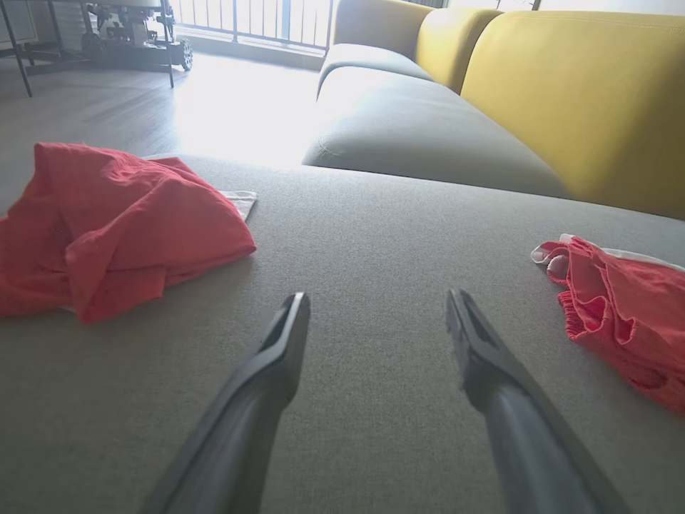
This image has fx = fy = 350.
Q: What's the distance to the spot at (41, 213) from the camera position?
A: 23.5 centimetres
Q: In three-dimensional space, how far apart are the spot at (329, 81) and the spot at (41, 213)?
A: 120.0 centimetres
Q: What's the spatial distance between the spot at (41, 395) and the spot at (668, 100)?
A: 88.8 centimetres
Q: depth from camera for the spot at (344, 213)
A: 36.9 centimetres
